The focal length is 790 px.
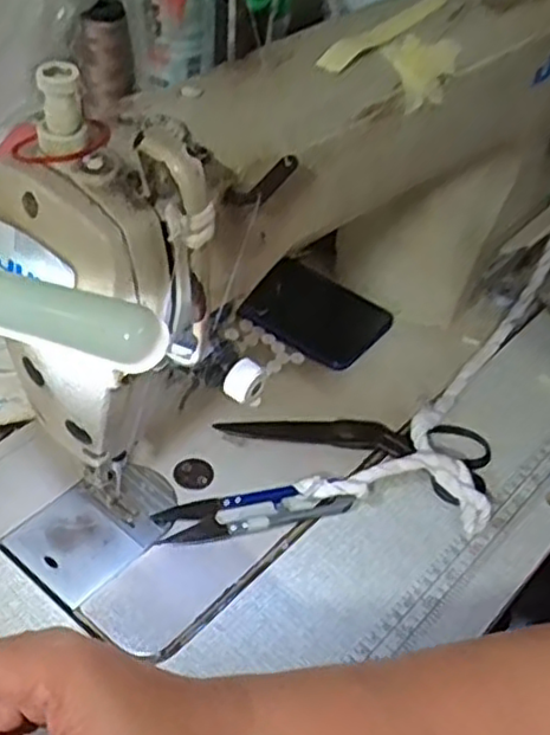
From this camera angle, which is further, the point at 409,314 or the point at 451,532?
the point at 409,314

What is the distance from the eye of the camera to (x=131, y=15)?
2.097 feet

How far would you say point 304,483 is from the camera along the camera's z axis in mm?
472

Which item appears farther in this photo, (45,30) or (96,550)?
(45,30)

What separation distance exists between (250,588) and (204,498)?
6.6cm

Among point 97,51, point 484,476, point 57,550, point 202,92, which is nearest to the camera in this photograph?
point 202,92

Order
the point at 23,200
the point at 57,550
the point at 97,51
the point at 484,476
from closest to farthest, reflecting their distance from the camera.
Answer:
the point at 23,200
the point at 57,550
the point at 484,476
the point at 97,51

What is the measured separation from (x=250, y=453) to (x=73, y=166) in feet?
0.803

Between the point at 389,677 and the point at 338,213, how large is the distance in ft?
0.712

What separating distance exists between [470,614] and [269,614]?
11.4cm

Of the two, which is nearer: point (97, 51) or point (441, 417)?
point (441, 417)

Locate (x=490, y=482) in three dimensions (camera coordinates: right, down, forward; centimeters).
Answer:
(13.8, 7.5, 51.0)

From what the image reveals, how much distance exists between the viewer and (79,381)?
0.341 meters

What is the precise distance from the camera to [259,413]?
526mm

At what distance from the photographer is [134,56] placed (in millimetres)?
664

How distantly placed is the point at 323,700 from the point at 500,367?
1.149ft

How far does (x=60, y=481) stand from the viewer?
467mm

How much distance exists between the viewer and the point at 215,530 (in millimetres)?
450

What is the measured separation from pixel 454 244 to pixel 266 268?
232mm

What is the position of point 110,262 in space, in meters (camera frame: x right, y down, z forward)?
(-0.060, -0.038, 0.295)

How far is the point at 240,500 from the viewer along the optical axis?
466 millimetres

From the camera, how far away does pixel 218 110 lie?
1.139ft

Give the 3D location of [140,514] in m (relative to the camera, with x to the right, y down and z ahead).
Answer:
(-0.079, 0.087, 0.455)
